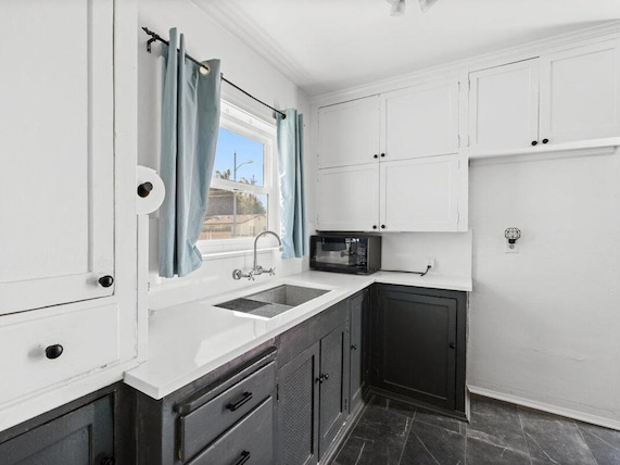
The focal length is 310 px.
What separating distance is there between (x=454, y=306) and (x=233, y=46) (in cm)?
229

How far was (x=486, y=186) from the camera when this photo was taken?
2.58m

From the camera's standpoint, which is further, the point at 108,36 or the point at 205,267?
the point at 205,267

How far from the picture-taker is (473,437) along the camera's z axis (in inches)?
80.1

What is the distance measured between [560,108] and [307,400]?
240cm

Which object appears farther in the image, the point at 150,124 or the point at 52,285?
the point at 150,124

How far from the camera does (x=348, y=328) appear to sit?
206 cm

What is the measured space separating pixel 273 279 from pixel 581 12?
2525 millimetres

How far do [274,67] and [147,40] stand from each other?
110 centimetres

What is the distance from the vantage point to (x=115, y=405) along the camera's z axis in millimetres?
873

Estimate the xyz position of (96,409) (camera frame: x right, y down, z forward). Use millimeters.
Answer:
(-591, 487, 830)

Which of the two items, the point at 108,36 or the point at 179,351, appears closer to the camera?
the point at 108,36

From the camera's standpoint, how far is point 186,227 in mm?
1509

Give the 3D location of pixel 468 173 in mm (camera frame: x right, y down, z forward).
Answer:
(1248, -467, 2515)

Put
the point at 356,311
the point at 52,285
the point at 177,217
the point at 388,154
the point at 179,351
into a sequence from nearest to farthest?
1. the point at 52,285
2. the point at 179,351
3. the point at 177,217
4. the point at 356,311
5. the point at 388,154

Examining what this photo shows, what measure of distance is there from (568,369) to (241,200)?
8.85 ft

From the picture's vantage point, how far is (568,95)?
209 centimetres

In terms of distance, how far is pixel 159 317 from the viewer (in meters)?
1.40

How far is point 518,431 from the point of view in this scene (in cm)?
212

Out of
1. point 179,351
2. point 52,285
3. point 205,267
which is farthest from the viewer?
point 205,267

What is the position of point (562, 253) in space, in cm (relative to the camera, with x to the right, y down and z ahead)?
(186, 16, 238)

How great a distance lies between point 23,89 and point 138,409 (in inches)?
35.1

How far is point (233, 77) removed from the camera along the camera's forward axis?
1.98m
